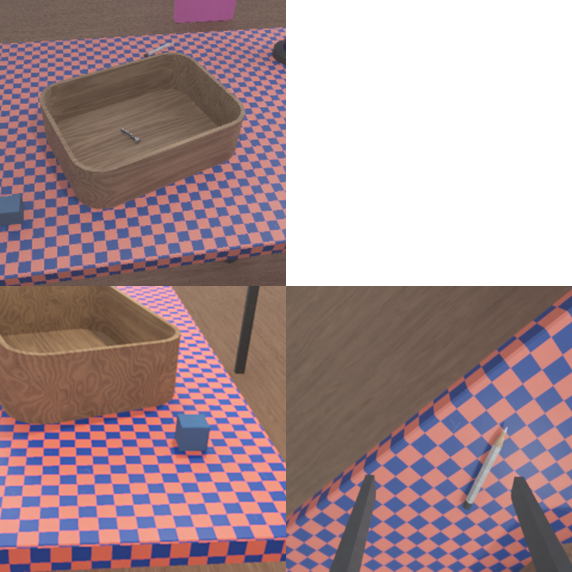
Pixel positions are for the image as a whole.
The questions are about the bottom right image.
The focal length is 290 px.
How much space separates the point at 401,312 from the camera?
101.2 centimetres

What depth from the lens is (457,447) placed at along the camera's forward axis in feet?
0.84

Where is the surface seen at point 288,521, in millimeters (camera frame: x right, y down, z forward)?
(-152, 100, 318)

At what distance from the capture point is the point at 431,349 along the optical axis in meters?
1.08

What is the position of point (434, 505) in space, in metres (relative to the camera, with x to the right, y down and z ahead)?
(0.006, 0.076, 0.292)

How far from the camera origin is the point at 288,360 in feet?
3.56

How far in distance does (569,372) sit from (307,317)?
1.01 m

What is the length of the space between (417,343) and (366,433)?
0.45 m

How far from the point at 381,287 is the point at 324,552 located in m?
0.88

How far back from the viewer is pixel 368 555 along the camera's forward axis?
0.33 metres

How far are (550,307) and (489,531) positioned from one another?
0.22m

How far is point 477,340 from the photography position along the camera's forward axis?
1.07m

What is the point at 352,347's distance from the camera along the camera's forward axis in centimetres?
106.8

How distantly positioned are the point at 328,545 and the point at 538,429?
0.25 meters

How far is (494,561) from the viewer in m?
0.34

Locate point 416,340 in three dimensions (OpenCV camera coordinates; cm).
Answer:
(-4.6, -32.1, 106.0)

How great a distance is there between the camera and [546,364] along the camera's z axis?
0.22m
